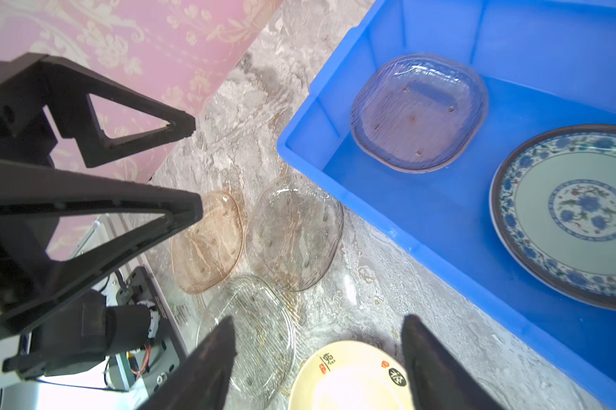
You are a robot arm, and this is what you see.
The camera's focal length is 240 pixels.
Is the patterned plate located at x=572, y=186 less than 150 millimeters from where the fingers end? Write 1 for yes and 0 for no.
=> 0
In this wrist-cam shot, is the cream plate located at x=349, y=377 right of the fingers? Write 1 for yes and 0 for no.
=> 1
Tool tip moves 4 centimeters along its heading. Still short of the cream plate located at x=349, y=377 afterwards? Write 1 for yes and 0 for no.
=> 1
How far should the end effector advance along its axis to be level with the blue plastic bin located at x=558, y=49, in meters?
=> 0.197
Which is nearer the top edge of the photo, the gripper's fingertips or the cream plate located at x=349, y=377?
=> the gripper's fingertips
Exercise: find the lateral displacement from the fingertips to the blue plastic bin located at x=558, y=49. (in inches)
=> right by 9.0
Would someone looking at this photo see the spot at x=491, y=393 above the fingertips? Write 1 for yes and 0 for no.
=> 0
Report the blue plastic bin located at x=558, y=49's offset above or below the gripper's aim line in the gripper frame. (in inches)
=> up by 4.1
